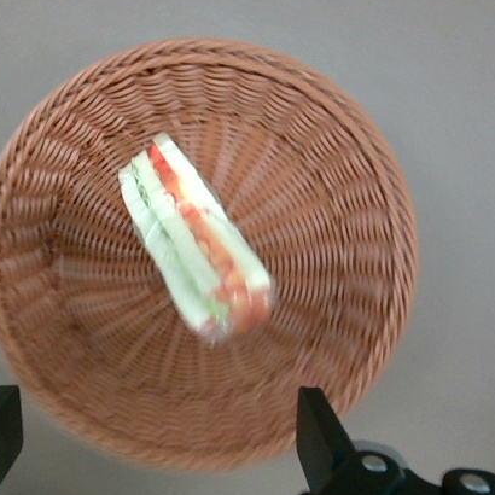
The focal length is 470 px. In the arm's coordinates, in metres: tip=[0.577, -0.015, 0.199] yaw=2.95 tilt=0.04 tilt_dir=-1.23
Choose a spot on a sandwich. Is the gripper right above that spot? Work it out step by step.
Sandwich: pixel (196, 243)
Spot straight below the gripper: (185, 276)
Offset right in the picture ≈ 0.011 m
Offset up in the picture ≈ 0.040 m
Picture right, in the arm's axes = (cos(yaw), sin(yaw)) = (cos(2.95), sin(2.95)) = (-0.982, 0.190)
Picture up, in the arm's axes = (-sin(yaw), cos(yaw)) = (-0.190, -0.982)
Move = offset right × picture right + offset up × picture up = 0.011 × (-0.982, 0.190) + 0.040 × (-0.190, -0.982) = (-0.018, -0.037) m
New position = tip + move = (0.577, -0.015) + (-0.018, -0.037) = (0.559, -0.052) m
Distance to move = √((-0.018)² + (-0.037)²) = 0.041 m
Lined up (within 0.02 m)? 0.041 ≥ 0.02, so no
